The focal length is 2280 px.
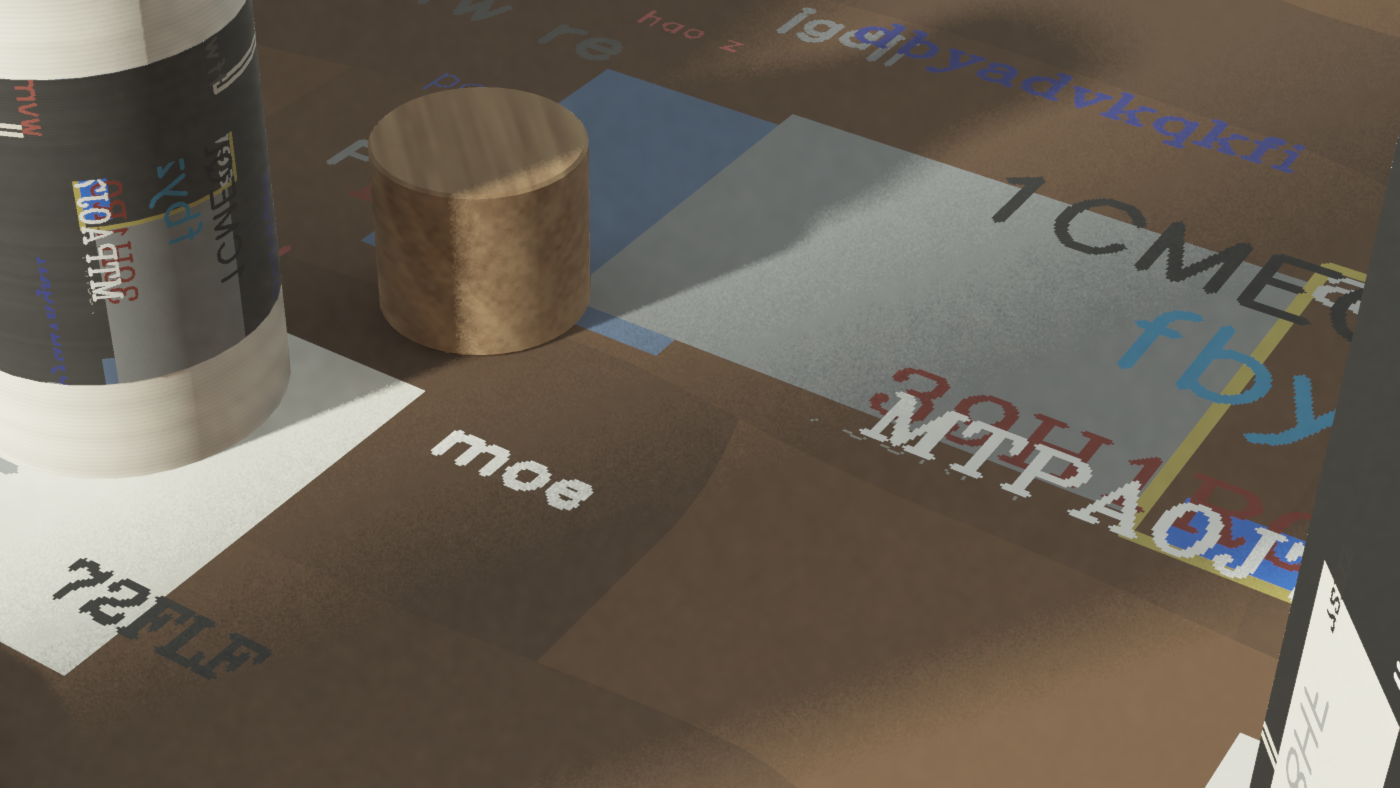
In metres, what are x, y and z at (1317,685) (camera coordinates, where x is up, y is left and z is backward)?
(-0.020, -0.043, -0.158)

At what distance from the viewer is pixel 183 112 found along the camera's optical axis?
272 millimetres

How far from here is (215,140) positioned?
278mm

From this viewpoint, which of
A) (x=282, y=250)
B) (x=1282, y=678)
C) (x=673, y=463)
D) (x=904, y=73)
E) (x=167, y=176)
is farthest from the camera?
(x=904, y=73)

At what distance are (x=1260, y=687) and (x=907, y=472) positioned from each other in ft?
0.182

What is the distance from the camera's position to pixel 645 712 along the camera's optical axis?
26.3 centimetres

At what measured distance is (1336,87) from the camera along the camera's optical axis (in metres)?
0.388

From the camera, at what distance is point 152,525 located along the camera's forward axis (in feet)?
0.947

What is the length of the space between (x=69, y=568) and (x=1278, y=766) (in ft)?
0.546

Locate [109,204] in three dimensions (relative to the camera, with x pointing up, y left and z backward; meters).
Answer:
(0.023, 0.071, -0.273)

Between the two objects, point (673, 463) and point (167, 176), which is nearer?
point (167, 176)

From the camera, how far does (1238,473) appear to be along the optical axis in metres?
0.301

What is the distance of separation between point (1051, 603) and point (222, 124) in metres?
0.117

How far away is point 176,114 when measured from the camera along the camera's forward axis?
271 millimetres

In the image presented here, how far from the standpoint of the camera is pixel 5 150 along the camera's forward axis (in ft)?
0.877

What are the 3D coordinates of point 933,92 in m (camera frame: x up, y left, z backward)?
(0.051, -0.039, -0.384)

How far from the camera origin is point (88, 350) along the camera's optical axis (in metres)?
0.284

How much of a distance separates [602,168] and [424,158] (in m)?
0.055

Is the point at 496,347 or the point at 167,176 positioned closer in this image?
the point at 167,176

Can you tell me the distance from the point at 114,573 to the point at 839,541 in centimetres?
9.0

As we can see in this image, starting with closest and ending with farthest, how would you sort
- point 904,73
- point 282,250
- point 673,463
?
point 673,463 < point 282,250 < point 904,73

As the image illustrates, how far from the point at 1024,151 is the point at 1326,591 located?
0.220 m

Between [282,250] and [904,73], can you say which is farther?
[904,73]
